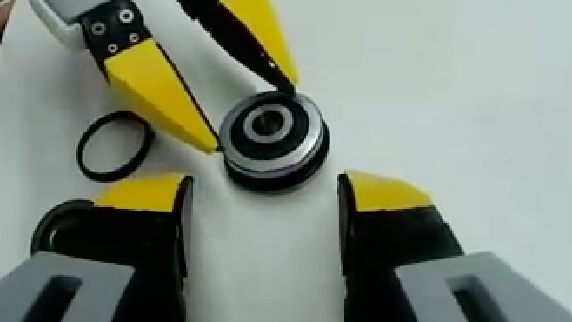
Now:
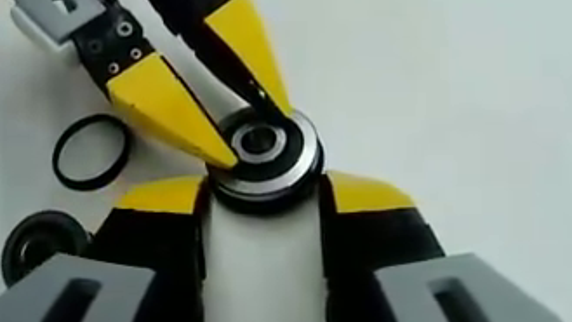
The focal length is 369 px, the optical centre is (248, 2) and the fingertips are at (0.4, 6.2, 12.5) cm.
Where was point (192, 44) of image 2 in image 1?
[207, 26]
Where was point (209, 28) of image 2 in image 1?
[224, 8]
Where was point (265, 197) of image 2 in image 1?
[273, 174]
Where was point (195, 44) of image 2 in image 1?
[210, 26]
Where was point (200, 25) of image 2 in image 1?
[216, 6]
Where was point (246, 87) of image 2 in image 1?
[258, 61]
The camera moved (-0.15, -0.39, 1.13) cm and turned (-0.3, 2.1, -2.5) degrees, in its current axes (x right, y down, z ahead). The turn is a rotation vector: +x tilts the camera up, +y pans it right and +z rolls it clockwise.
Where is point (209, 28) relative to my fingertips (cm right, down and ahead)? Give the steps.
In image 1: (224, 8)
Lens distortion: too large to triangulate
Estimated depth ≈ 13.3 cm
Right of the camera = (x − centre x) × depth ÷ focal length = (209 − 248) × 13.3 ÷ 369 = -1.4 cm
Down from the camera = (y − centre y) × depth ÷ focal length = (28 − 2) × 13.3 ÷ 369 = 0.9 cm
Offset = (right, down, depth) − fingertips = (-1.4, 0.9, 13.3) − (0.4, 6.2, 12.5) = (-1.8, -5.3, 0.8) cm
Between the fingers? no
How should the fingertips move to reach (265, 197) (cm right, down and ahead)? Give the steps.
In image 1: (273, 174)
Lens distortion: too large to triangulate
Estimated depth ≈ 11.0 cm
Right of the camera ≈ 0.6 cm
Down from the camera ≈ 6.5 cm
Offset = (right, down, depth) − fingertips = (0.6, 6.5, 11.0) − (0.4, 6.2, 12.5) = (0.2, 0.3, -1.5) cm
Between the fingers? yes
